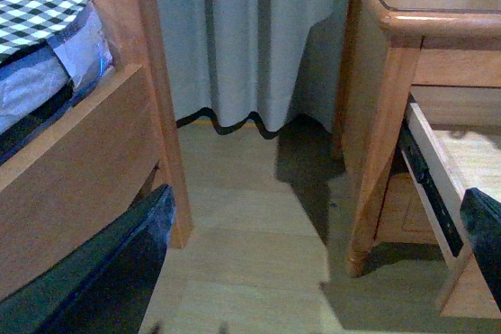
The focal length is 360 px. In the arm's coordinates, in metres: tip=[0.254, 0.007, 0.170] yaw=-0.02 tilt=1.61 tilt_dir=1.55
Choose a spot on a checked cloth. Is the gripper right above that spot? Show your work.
Checked cloth: pixel (36, 6)
Going straight down, the gripper lands: below the image
Offset right in the image: about -0.275 m
Offset up in the image: about 0.319 m
Image right, in the arm's axes = (cos(yaw), sin(yaw)) = (cos(-0.02), sin(-0.02)) = (1.000, -0.020)
Image up, in the arm's axes = (-sin(yaw), cos(yaw)) = (0.020, 1.000)
Move = offset right * image right + offset up * image up = -0.275 * (1.000, -0.020) + 0.319 * (0.020, 1.000) = (-0.269, 0.325) m
Goal = tip + move = (0.254, 0.007) + (-0.269, 0.325) = (-0.015, 0.332) m
Length of the move = sqrt((-0.269)^2 + 0.325^2) = 0.422 m
Lined up (within 0.02 m)? 0.422 >= 0.02, so no
